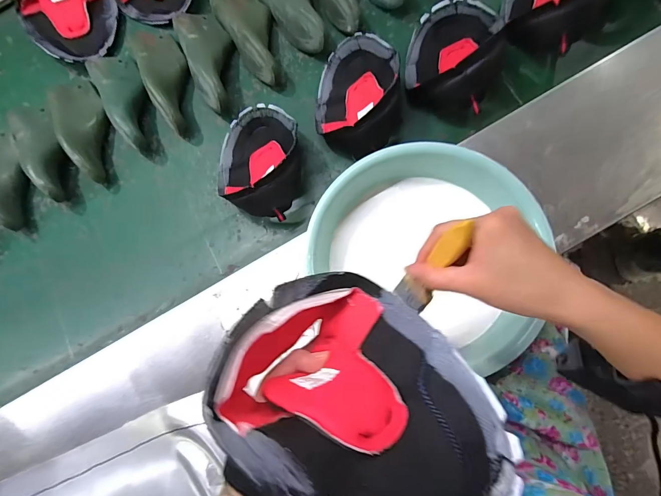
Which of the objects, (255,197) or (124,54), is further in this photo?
(124,54)

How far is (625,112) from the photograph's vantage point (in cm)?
53.1

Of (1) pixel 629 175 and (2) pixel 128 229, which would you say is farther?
(2) pixel 128 229

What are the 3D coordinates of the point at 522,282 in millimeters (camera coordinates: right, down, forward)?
(138, 25, 249)

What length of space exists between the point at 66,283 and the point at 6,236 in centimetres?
16.7

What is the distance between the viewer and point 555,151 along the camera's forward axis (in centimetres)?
56.4

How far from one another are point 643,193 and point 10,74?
1213 millimetres

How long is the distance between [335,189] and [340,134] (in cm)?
14.3

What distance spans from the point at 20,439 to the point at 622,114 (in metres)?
1.08

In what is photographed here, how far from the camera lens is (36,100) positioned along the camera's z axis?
2.351ft

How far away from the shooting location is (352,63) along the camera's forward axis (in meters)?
0.63

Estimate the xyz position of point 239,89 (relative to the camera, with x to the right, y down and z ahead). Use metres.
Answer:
(-0.178, -0.310, 0.674)

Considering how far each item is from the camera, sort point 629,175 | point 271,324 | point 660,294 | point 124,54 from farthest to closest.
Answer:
point 660,294 → point 124,54 → point 629,175 → point 271,324

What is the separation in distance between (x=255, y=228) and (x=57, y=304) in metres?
0.40

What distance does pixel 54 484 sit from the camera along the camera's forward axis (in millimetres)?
543

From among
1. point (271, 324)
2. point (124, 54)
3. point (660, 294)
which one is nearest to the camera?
point (271, 324)

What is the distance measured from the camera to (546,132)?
0.57 metres

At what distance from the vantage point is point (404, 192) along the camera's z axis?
0.52 metres

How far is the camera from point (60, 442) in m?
0.55

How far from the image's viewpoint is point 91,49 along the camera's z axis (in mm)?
704

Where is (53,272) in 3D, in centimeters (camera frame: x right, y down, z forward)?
(-52.7, 4.6, 65.4)

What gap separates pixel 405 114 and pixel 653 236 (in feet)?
3.00

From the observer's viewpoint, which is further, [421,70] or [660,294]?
[660,294]
